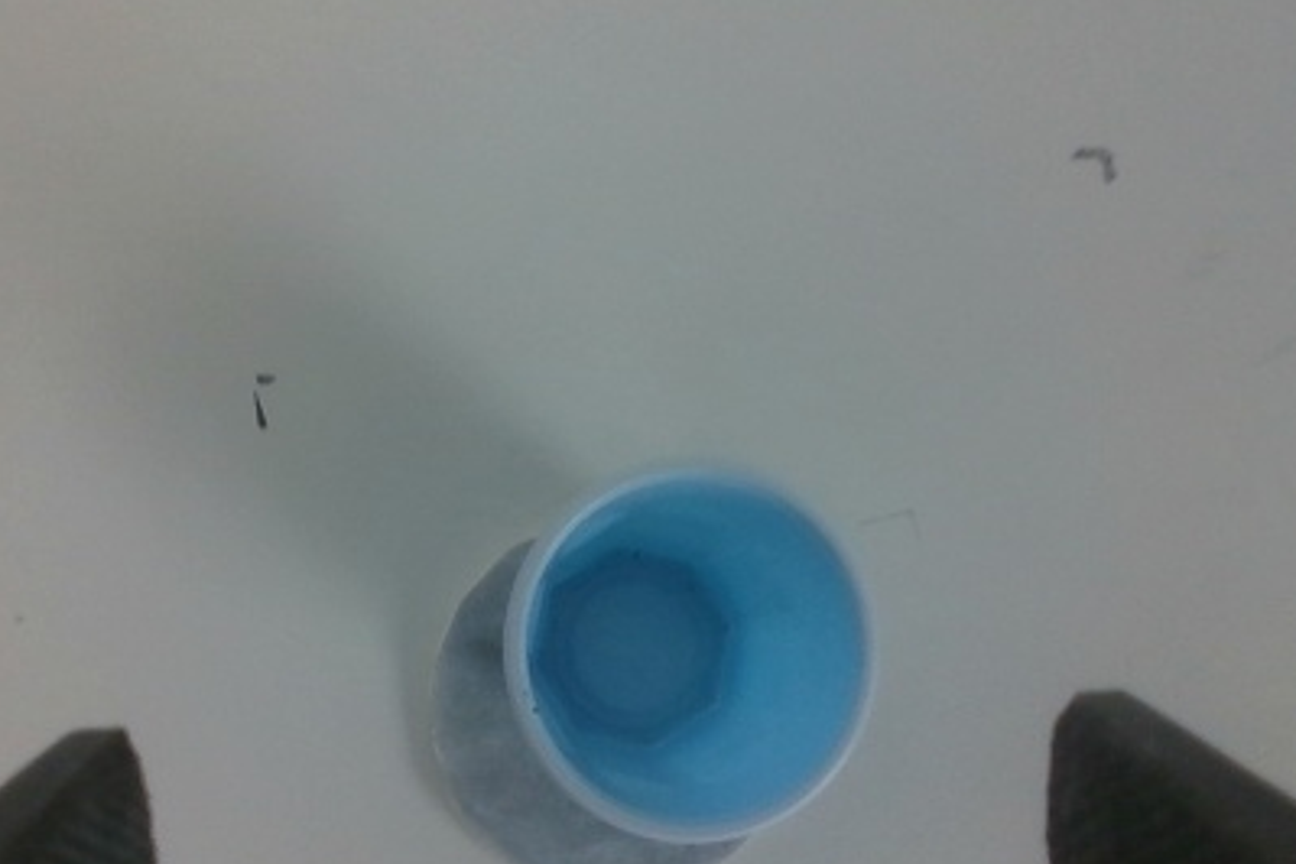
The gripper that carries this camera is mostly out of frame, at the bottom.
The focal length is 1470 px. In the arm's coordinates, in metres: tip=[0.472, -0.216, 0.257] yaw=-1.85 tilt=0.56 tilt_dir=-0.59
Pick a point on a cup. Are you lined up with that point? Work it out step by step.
Cup: pixel (690, 664)
Where the gripper would land: (412, 747)
Offset right in the picture: about 0.065 m
Offset up in the picture: about 0.018 m
Picture right, in the arm's axes = (cos(yaw), sin(yaw)) = (cos(-1.85), sin(-1.85)) = (-0.276, -0.961)
Picture up, in the arm's axes = (-sin(yaw), cos(yaw)) = (0.961, -0.276)
Move = offset right * picture right + offset up * picture up = 0.065 * (-0.276, -0.961) + 0.018 * (0.961, -0.276) = (-0.001, -0.067) m
Target = tip + move = (0.472, -0.216) + (-0.001, -0.067) = (0.471, -0.283) m
Length of the move = sqrt((-0.001)^2 + (-0.067)^2) = 0.067 m
Lined up (within 0.02 m)? 0.067 >= 0.02, so no
